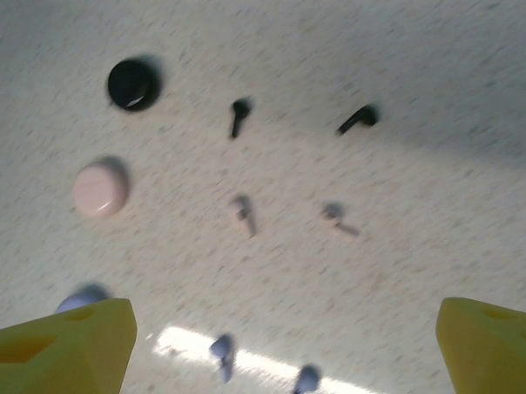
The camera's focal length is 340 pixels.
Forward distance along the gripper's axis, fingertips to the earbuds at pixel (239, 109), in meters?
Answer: 0.22 m
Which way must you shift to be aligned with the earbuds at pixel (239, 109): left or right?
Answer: Left
